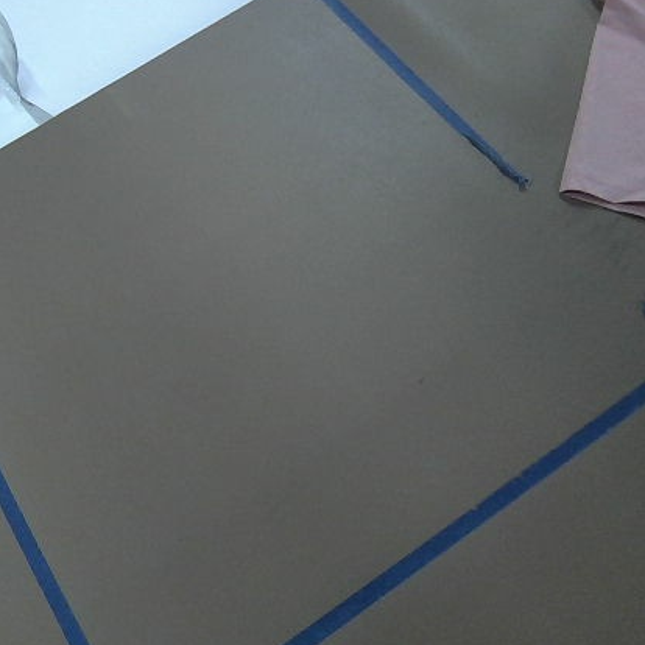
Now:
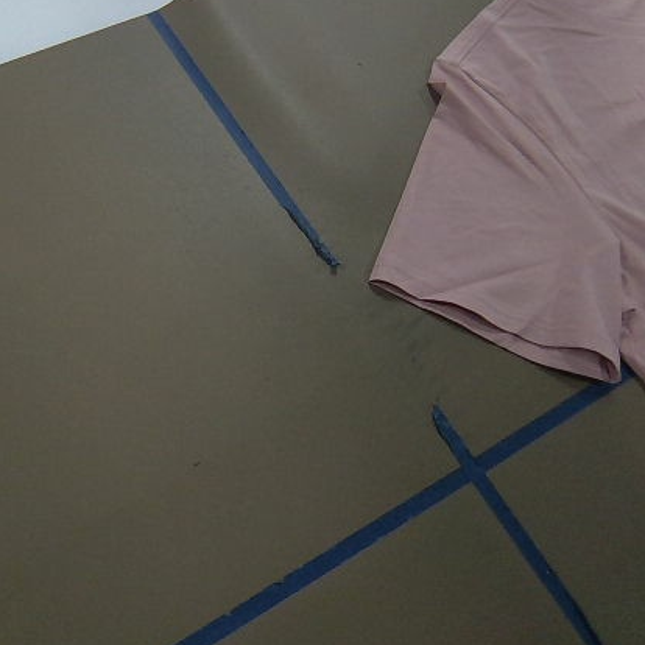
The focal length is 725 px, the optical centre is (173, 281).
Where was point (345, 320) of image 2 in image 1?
[541, 232]
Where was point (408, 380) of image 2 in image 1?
[615, 281]
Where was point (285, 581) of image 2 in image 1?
[524, 474]
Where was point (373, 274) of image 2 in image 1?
[562, 186]
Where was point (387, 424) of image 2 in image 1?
[599, 324]
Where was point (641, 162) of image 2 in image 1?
out of view
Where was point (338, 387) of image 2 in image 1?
[545, 295]
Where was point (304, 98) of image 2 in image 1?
[465, 28]
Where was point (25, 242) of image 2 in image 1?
[227, 203]
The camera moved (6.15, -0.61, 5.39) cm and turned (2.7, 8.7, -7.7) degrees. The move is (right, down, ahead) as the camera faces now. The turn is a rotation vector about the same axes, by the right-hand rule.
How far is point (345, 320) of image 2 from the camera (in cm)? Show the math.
Match in image 1: (541, 232)
Lens distortion: small
Corrected for the turn = (541, 232) rotated by (-2.7, -8.7, 7.7) degrees = (412, 308)
Disparity in x = 412 − 345 = 67 px
Pixels from centre = 412 − 173 = 239 px
Depth = (focal length × move right − pixels from centre × move ahead) / disparity = (725 × 6.15 − 239 × 5.39) / 67 = (4458.75 − 1288.21) / 67 = 3170.54 / 67 = 47.3 cm
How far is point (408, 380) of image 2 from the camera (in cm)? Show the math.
Match in image 1: (615, 281)
Lens distortion: small
Corrected for the turn = (615, 281) rotated by (-2.7, -8.7, 7.7) degrees = (471, 362)
Disparity in x = 471 − 408 = 63 px
Pixels from centre = 471 − 173 = 298 px
Depth = (focal length × move right − pixels from centre × move ahead) / disparity = (725 × 6.15 − 298 × 5.39) / 63 = (4458.75 − 1606.22) / 63 = 2852.53 / 63 = 45.3 cm
